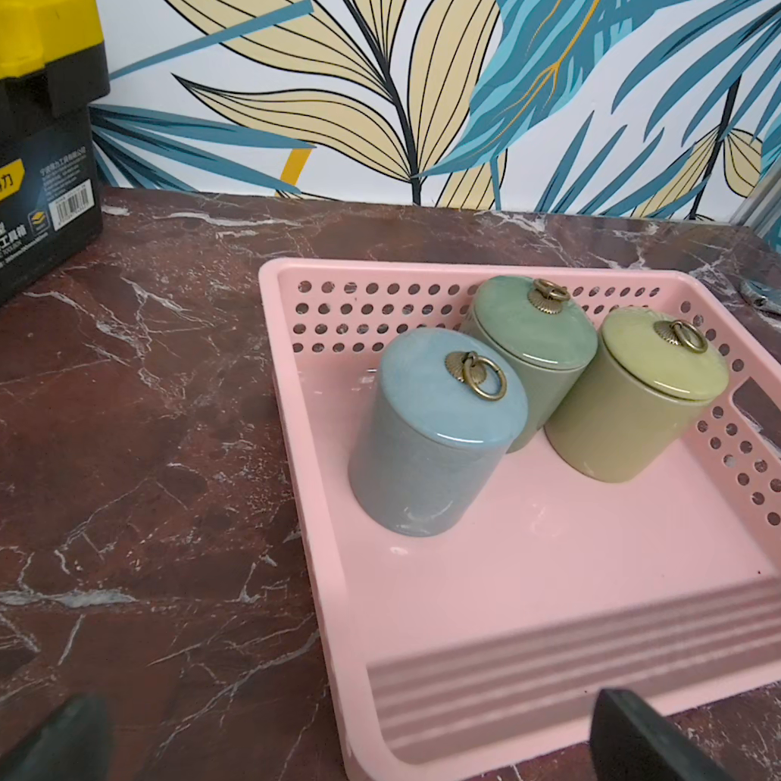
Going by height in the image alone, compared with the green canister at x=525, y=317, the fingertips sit lower.
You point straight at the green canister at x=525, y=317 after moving 4 inches to the right and 0 inches up.
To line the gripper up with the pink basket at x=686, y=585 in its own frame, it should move 8 inches to the right and 6 inches down.
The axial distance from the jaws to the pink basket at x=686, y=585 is 7 inches.
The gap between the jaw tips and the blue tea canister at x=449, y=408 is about 7 inches.
